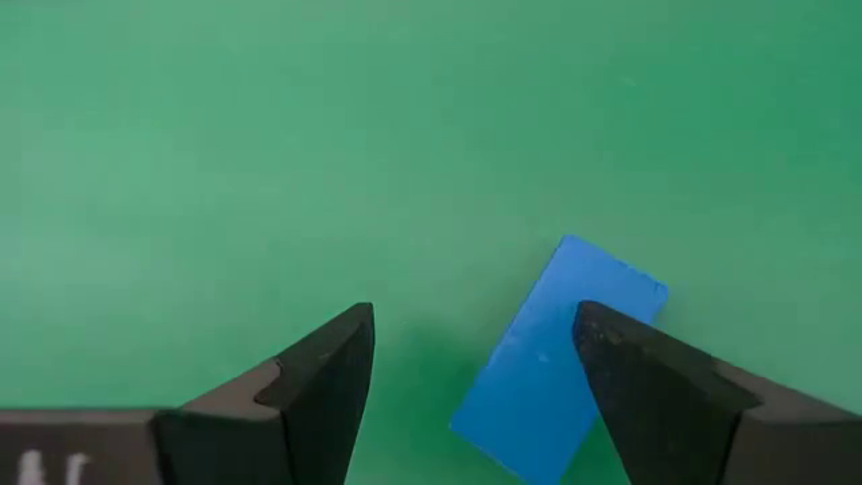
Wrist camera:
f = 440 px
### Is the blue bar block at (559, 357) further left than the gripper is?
No

